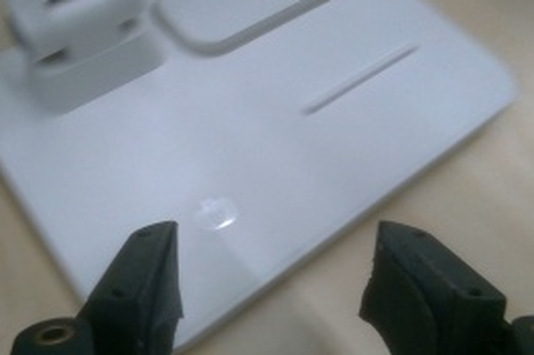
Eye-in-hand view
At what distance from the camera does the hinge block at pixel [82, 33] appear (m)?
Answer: 0.132 meters
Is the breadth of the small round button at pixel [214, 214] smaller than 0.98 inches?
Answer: yes
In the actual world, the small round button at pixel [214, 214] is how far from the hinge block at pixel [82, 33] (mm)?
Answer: 67 millimeters
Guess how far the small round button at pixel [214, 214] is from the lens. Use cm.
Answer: 13.2 centimeters
